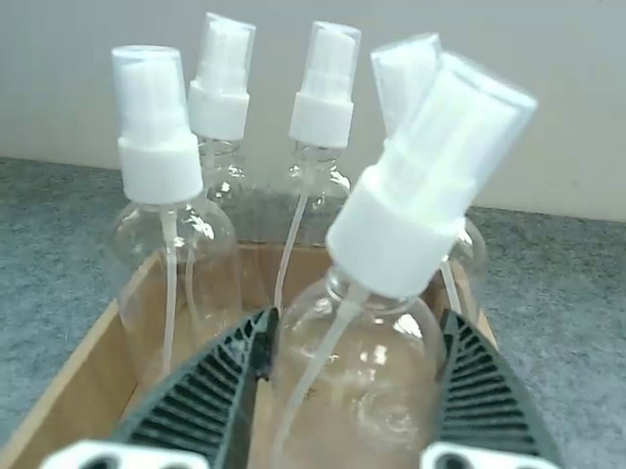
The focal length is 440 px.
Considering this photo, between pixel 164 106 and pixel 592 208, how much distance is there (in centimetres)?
36.4

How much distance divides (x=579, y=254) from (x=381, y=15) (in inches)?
8.95

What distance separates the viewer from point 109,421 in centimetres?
18.0

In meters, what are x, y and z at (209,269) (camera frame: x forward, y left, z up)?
(0.151, 0.039, -0.012)

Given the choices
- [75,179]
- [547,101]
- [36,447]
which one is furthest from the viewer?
[75,179]

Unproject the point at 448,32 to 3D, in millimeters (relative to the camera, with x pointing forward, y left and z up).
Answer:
(332, -93, 152)

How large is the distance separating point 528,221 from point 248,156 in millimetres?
248

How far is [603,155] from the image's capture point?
1.146 feet

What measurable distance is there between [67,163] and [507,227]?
0.425m

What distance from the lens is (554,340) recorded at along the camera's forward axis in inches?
9.35

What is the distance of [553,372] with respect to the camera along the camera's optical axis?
0.217 m

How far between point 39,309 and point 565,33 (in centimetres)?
39.1

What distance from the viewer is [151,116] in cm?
12.3

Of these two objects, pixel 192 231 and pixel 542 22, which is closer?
pixel 192 231

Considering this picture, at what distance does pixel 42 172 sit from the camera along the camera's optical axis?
435 mm

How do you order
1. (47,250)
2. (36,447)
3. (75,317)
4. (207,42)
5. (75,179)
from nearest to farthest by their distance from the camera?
(36,447) < (207,42) < (75,317) < (47,250) < (75,179)

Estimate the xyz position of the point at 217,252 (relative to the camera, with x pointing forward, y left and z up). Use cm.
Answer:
(15.0, 3.6, -0.6)

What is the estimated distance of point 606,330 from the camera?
0.805 ft

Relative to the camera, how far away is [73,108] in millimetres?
421

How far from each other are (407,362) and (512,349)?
0.160 metres

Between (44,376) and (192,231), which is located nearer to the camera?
(192,231)

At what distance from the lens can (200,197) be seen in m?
0.142

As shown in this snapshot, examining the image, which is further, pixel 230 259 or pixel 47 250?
pixel 47 250
